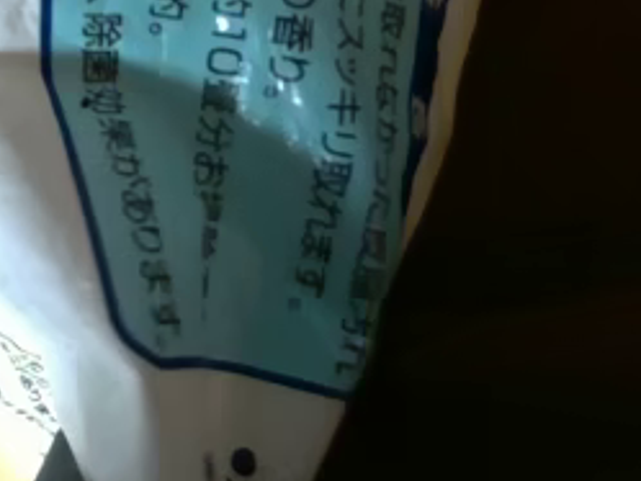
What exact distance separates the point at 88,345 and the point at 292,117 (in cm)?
2.5

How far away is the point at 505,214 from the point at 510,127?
0.010m

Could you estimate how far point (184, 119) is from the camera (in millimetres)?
67

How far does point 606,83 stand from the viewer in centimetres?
9.7

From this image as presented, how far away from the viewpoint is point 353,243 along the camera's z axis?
7.4 cm

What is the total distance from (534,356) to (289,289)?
4.3 cm

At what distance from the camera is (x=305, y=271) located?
0.236 feet

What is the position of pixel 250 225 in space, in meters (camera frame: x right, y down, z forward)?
(-0.006, -0.001, 0.070)

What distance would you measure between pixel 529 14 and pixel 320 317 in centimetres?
4.8

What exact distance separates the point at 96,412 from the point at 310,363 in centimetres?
1.8

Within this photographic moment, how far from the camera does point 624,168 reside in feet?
0.320

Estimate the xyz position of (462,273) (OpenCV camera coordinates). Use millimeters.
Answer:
(16, 4, 107)

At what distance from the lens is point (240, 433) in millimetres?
69

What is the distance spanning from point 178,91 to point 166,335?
0.065ft

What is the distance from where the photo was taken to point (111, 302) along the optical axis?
0.065 metres

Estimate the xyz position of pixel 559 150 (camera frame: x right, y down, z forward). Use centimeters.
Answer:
(2.6, -1.0, 10.0)

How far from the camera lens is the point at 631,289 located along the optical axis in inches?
3.88

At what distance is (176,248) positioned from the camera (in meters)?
0.067
